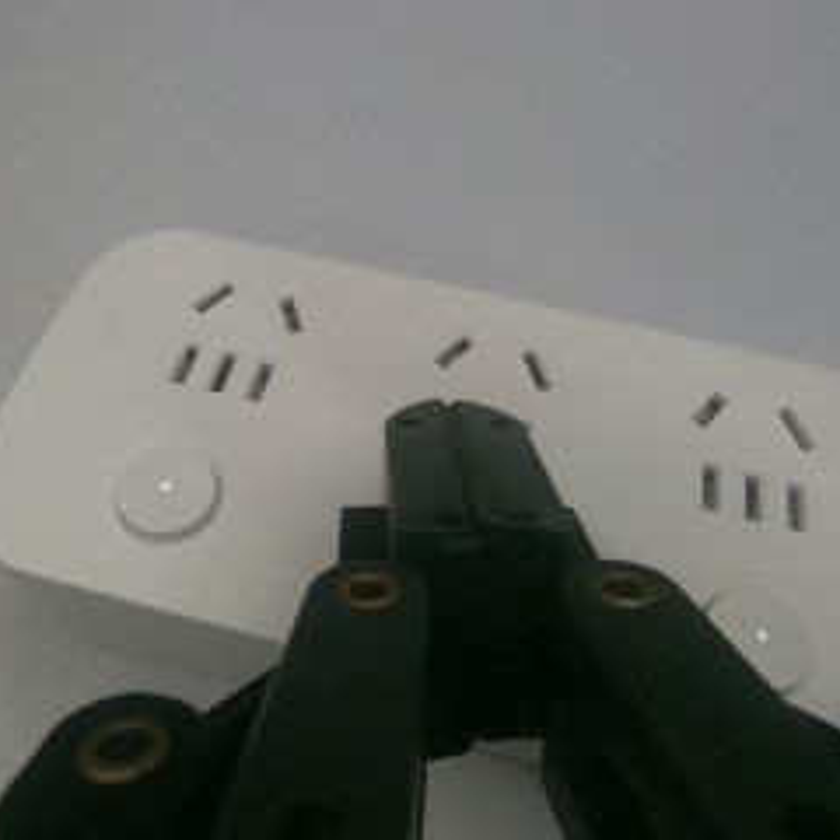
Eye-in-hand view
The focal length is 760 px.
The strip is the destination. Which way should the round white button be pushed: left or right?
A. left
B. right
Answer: B.
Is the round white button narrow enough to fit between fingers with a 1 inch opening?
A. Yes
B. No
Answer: A.
